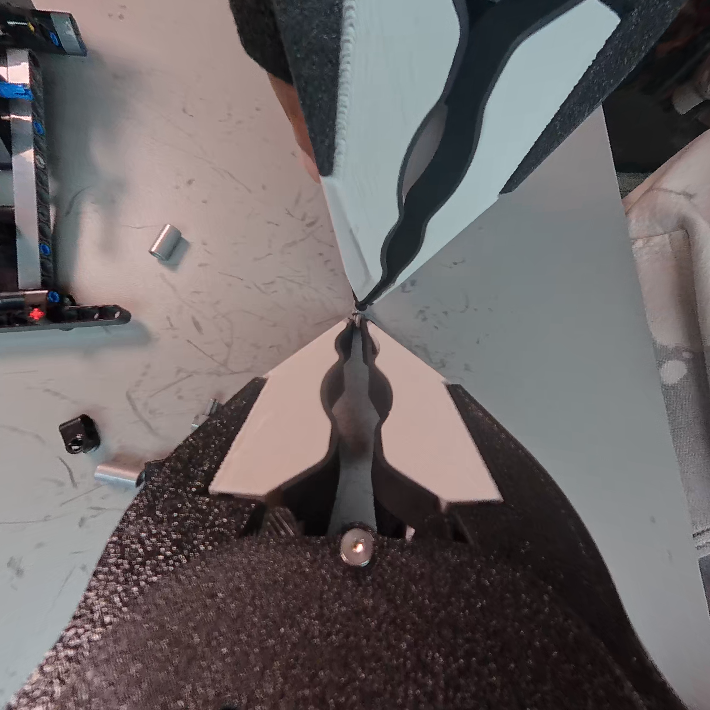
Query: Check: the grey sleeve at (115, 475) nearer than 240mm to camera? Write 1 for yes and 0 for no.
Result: 1
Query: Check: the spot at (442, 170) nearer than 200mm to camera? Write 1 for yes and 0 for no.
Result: 1
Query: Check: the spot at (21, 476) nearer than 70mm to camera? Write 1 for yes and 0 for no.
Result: 0
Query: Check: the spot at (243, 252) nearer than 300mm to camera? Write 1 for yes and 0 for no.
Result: 1
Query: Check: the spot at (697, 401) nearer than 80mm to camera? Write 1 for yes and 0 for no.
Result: 0
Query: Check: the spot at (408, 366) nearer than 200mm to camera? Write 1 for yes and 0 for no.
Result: 1
